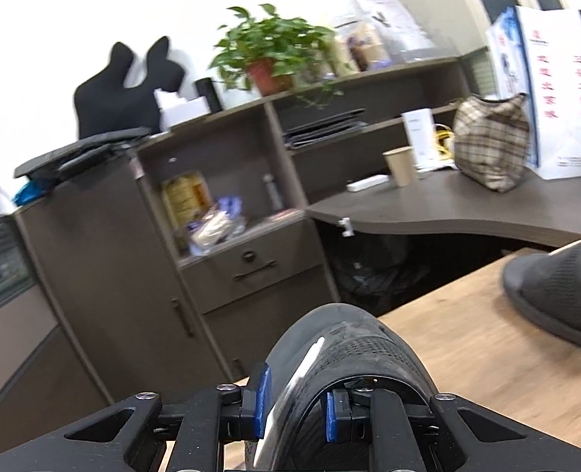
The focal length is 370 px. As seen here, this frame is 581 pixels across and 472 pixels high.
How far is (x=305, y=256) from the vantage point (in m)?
1.103

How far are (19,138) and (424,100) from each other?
65.39 inches

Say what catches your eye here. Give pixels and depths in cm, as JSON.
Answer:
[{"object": "wooden table", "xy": [469, 361], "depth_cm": 26.6}]

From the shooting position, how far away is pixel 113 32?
1176 mm

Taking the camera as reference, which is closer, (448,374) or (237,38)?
(448,374)

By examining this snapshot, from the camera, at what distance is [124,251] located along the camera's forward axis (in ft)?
3.171

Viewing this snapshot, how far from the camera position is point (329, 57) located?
113.4 cm

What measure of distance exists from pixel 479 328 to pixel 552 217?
22.7 centimetres

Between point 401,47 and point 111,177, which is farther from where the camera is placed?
point 401,47

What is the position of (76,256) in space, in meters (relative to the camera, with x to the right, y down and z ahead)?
(-0.621, 0.043, 0.941)

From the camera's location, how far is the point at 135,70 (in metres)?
1.220

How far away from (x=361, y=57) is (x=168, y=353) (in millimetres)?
1156

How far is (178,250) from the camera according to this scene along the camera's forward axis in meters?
1.102

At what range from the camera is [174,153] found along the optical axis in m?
1.232

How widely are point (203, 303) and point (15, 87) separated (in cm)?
118.9

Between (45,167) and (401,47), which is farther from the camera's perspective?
(401,47)

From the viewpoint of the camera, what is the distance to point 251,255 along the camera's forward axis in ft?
3.481

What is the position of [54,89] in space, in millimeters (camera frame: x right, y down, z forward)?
(-911, -603, 1143)
